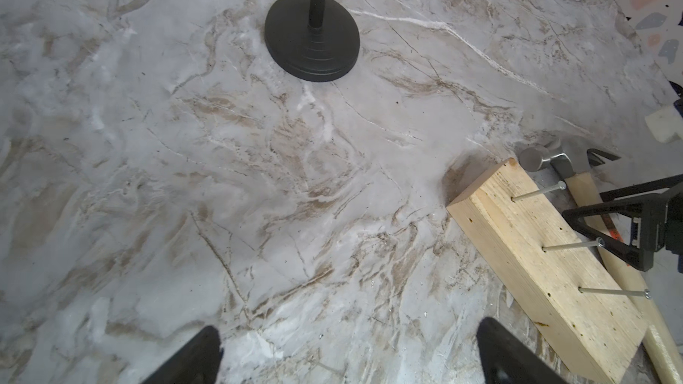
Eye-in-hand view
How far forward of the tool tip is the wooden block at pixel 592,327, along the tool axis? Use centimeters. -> 9.5 centimeters.
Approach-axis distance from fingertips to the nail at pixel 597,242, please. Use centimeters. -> 12.2 centimeters.
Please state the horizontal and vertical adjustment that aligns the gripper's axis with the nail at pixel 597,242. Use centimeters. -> Right: 23.2 centimeters / down: 5.0 centimeters.
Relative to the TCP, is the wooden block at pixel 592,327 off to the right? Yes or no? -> Yes.
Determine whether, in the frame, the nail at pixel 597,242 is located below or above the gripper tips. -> Above.
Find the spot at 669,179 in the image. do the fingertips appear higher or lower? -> Lower.
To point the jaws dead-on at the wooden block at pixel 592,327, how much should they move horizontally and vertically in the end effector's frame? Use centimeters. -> Right: 23.6 centimeters / down: 12.2 centimeters.
